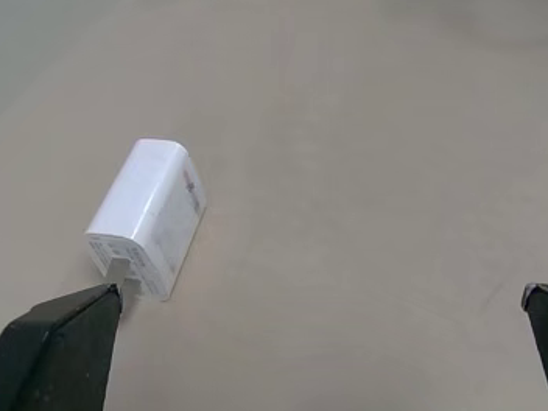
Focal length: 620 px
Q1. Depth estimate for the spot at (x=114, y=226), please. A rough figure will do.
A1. 0.20 m.

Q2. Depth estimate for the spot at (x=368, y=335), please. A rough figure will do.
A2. 0.20 m.

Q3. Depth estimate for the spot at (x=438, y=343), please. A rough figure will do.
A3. 0.19 m.

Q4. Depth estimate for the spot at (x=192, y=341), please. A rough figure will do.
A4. 0.21 m.

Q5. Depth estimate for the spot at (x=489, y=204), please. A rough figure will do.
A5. 0.22 m.

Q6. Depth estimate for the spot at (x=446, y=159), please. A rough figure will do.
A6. 0.24 m.

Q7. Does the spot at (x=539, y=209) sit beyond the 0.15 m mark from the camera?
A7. Yes.

